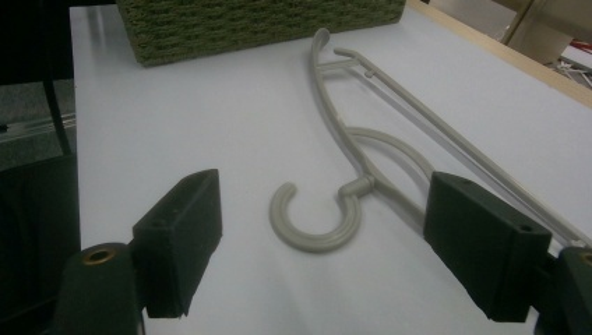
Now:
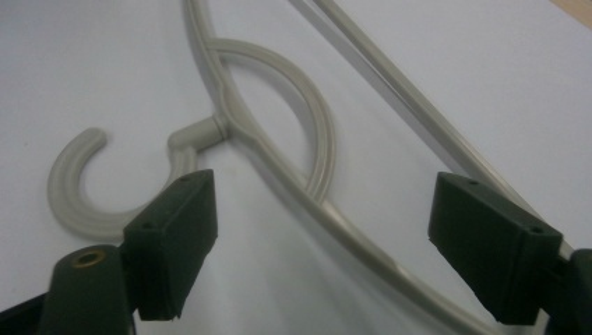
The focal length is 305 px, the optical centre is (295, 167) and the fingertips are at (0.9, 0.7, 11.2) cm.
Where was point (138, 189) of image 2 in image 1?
[324, 221]
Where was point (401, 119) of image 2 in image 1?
[484, 181]
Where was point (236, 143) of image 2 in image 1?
[377, 194]
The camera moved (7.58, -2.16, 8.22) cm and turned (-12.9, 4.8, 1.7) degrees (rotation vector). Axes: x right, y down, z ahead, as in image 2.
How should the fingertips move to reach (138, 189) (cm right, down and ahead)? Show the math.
Same point in image 1: (324, 221)
Lens distortion: small
With the camera's turn undone = (324, 221) rotated by (12.9, -4.8, -1.7) degrees = (299, 151)
Parallax in x = 299 - 138 = 161 px
Pixels from centre = 299 - 295 = 4 px
Depth = (focal length × move right - pixels from centre × move ahead) / parallax = (305 × 7.58 - 4 × 8.22) / 161 = (2311.9 - 32.88) / 161 = 2279.02 / 161 = 14.2 cm
Right of the camera = (x - centre x) × depth / focal length = (138 - 295) × 14.2 / 305 = -7.3 cm
Down from the camera = (y - centre y) × depth / focal length = (189 - 167) × 14.2 / 305 = 1.0 cm
From the fingertips = (right, down, depth) - fingertips = (-7.3, 1.0, 14.2) - (0.9, 0.7, 11.2) = (-8.2, 0.3, 3.0) cm
Between the fingers? no
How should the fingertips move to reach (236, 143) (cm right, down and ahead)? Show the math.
Same point in image 1: (377, 194)
Lens distortion: small
With the camera's turn undone = (377, 194) rotated by (12.9, -4.8, -1.7) degrees = (350, 123)
Parallax in x = 350 - 236 = 114 px
Pixels from centre = 350 - 295 = 55 px
Depth = (focal length × move right - pixels from centre × move ahead) / parallax = (305 × 7.58 - 55 × 8.22) / 114 = (2311.9 - 452.1) / 114 = 1859.8 / 114 = 16.3 cm
Right of the camera = (x - centre x) × depth / focal length = (236 - 295) × 16.3 / 305 = -3.2 cm
Down from the camera = (y - centre y) × depth / focal length = (143 - 167) × 16.3 / 305 = -1.3 cm
From the fingertips = (right, down, depth) - fingertips = (-3.2, -1.3, 16.3) - (0.9, 0.7, 11.2) = (-4.1, -2.0, 5.1) cm
Between the fingers? no
